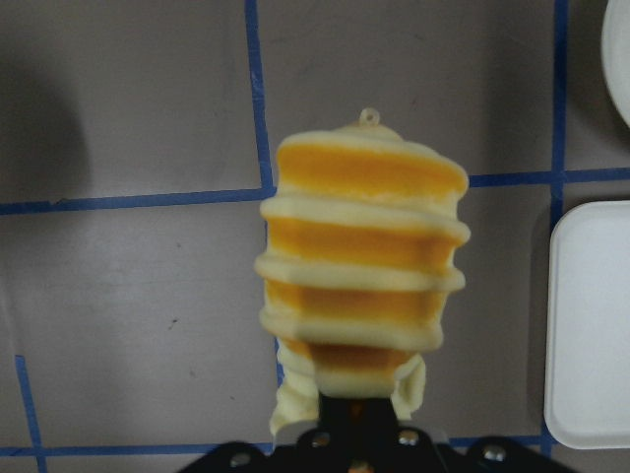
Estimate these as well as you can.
[request] Tell me if point (302, 312) is nearer to the camera than 10 cm.
[reply] nope
[request] Which of point (278, 228) and point (129, 382) is the camera farther from?
[reply] point (129, 382)
[request] Which sits in front relative to the camera, point (423, 450) or point (352, 218)?
[reply] point (423, 450)
[request] What's the depth to point (563, 337)?
[reply] 39.6 cm
[request] Estimate the distance from the camera to point (361, 422).
[reply] 12.7 cm
